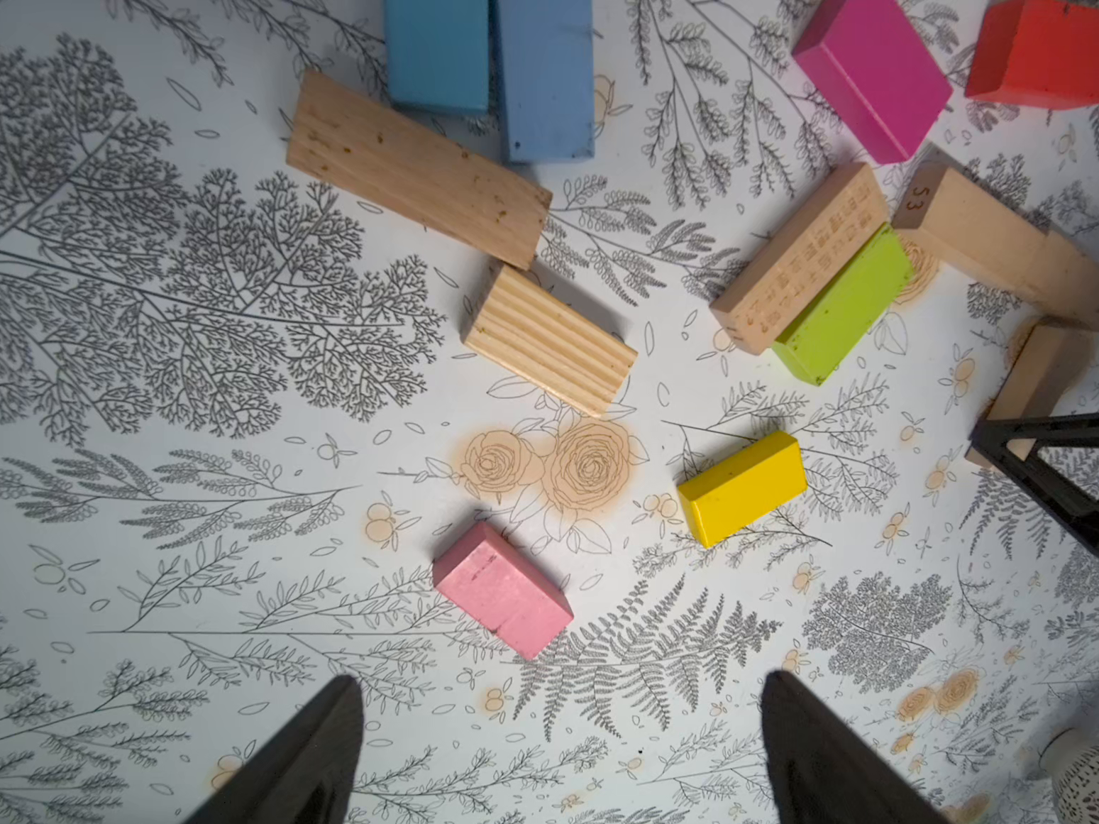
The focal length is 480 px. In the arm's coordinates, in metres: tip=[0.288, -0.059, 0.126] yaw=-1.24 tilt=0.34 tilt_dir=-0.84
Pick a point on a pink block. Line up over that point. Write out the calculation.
Pink block: pixel (489, 578)
Where the gripper would land: (470, 466)
Gap right in the image ≈ 0.003 m
Gap up in the image ≈ -0.041 m
Image right, in the arm's axes = (cos(yaw), sin(yaw)) = (cos(-1.24), sin(-1.24)) = (0.325, -0.946)
Image up, in the arm's axes = (-sin(yaw), cos(yaw)) = (0.946, 0.325)
Move = gap right · image right + gap up · image up = 0.003 · (0.325, -0.946) + (-0.041) · (0.946, 0.325) = (-0.038, -0.016) m
Target = tip + move = (0.288, -0.059) + (-0.038, -0.016) = (0.250, -0.075) m
Distance to move = √((-0.038)² + (-0.016)²) = 0.041 m
Lined up before the move (within 0.02 m)? 0.041 ≥ 0.02, so no
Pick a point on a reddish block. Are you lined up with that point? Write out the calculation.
Reddish block: pixel (1047, 51)
Where the gripper would land: (470, 466)
Gap right in the image ≈ 0.231 m
Gap up in the image ≈ 0.145 m
Image right, in the arm's axes = (cos(yaw), sin(yaw)) = (cos(-1.24), sin(-1.24)) = (0.325, -0.946)
Image up, in the arm's axes = (-sin(yaw), cos(yaw)) = (0.946, 0.325)
Move = gap right · image right + gap up · image up = 0.231 · (0.325, -0.946) + 0.145 · (0.946, 0.325) = (0.212, -0.171) m
Target = tip + move = (0.288, -0.059) + (0.212, -0.171) = (0.500, -0.230) m
Distance to move = √(0.212² + (-0.171)²) = 0.272 m
Lined up (within 0.02 m)? 0.272 ≥ 0.02, so no
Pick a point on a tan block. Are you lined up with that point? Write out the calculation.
Tan block: pixel (806, 253)
Where the gripper would land: (470, 466)
Gap right in the image ≈ 0.133 m
Gap up in the image ≈ 0.075 m
Image right, in the arm's axes = (cos(yaw), sin(yaw)) = (cos(-1.24), sin(-1.24)) = (0.325, -0.946)
Image up, in the arm's axes = (-sin(yaw), cos(yaw)) = (0.946, 0.325)
Move = gap right · image right + gap up · image up = 0.133 · (0.325, -0.946) + 0.075 · (0.946, 0.325) = (0.114, -0.101) m
Target = tip + move = (0.288, -0.059) + (0.114, -0.101) = (0.402, -0.160) m
Distance to move = √(0.114² + (-0.101)²) = 0.152 m
Lined up (within 0.02 m)? 0.152 ≥ 0.02, so no
